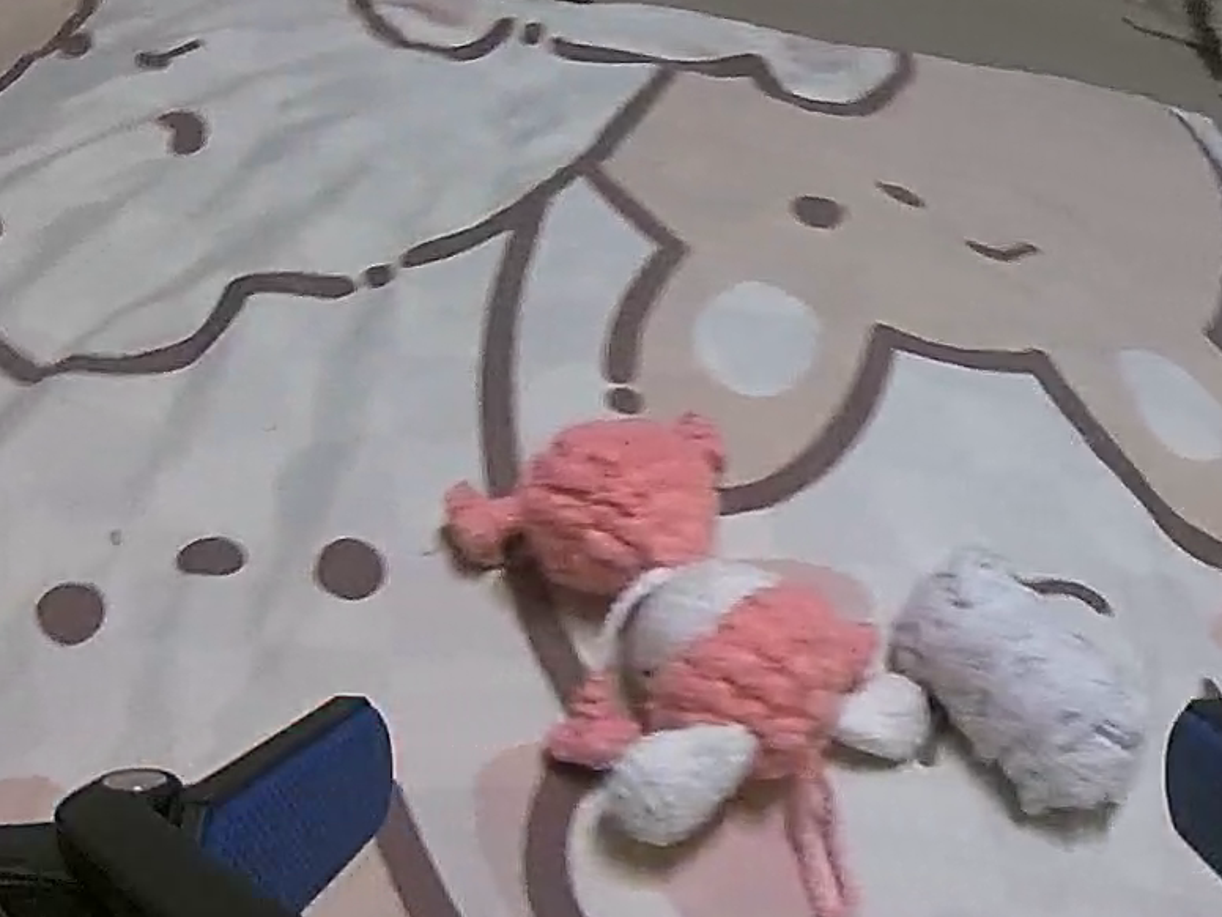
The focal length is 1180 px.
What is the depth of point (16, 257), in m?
0.36
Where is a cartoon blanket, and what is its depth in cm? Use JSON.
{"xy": [68, 454], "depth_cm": 31.3}
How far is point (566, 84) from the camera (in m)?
0.54
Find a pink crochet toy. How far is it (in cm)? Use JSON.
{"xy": [619, 497], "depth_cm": 29.9}
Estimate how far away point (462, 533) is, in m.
0.32
